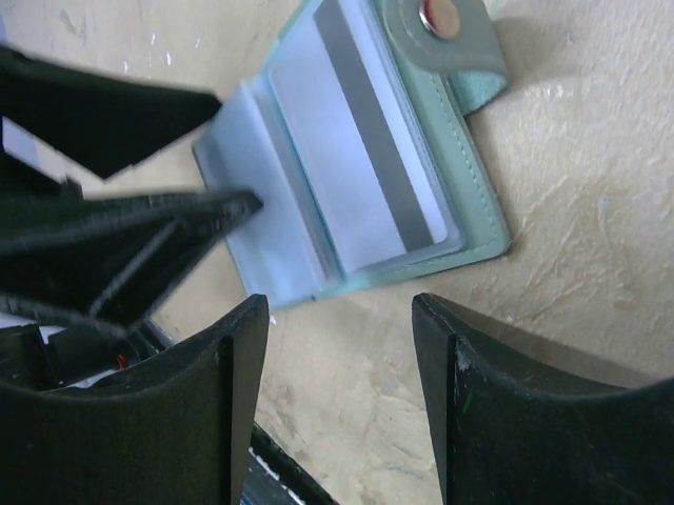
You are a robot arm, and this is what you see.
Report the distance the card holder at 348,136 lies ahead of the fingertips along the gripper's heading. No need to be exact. Approx. 0.04m.
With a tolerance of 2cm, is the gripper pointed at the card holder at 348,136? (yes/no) No
